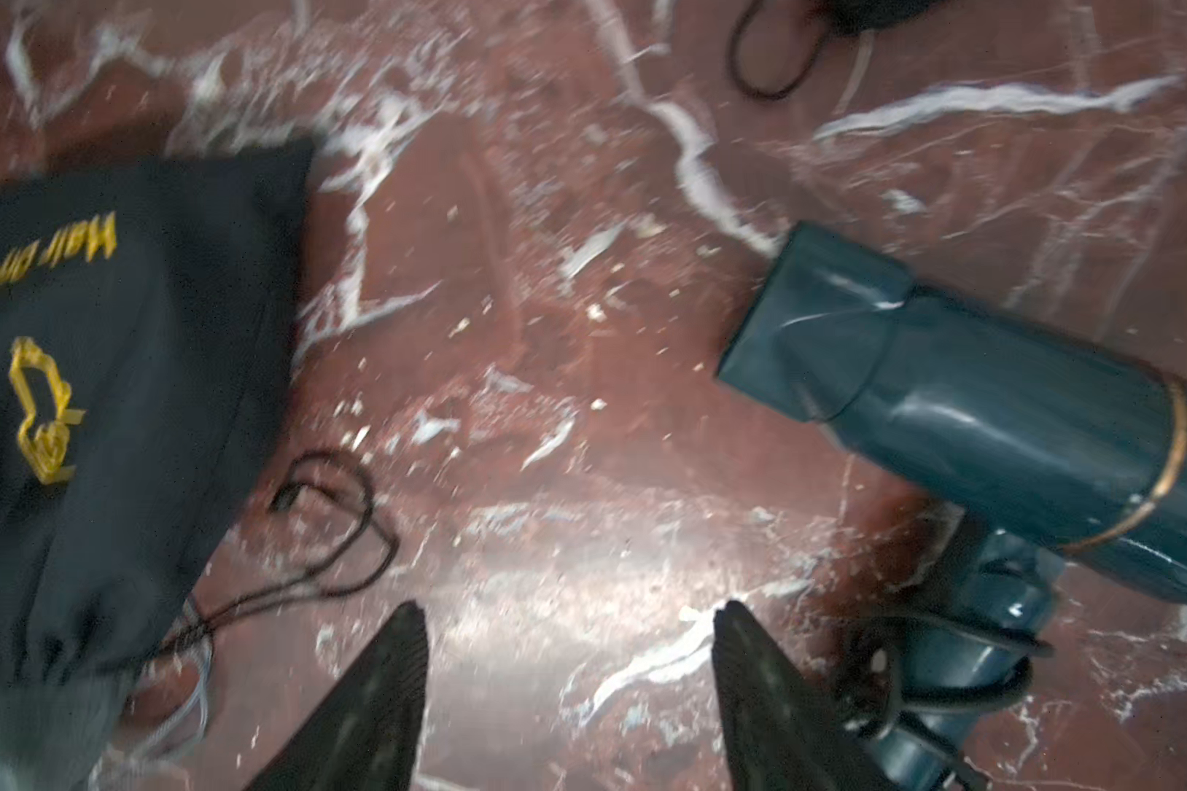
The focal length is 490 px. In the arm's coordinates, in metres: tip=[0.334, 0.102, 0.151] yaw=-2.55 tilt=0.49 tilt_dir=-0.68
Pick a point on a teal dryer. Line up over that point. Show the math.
Teal dryer: at (1015, 447)
Going straight down, the gripper lands at: (616, 462)
Error right in the picture ≈ 0.127 m
Error up in the picture ≈ 0.023 m
Picture right, in the arm's axes = (cos(yaw), sin(yaw)) = (cos(-2.55), sin(-2.55)) = (-0.830, -0.558)
Picture up, in the arm's axes = (-sin(yaw), cos(yaw)) = (0.558, -0.830)
Move = error right · picture right + error up · picture up = 0.127 · (-0.830, -0.558) + 0.023 · (0.558, -0.830) = (-0.093, -0.090) m
New position = tip + move = (0.334, 0.102) + (-0.093, -0.090) = (0.241, 0.012) m
Distance to move = √((-0.093)² + (-0.090)²) = 0.129 m
Already lined up (within 0.02 m)? 0.129 ≥ 0.02, so no
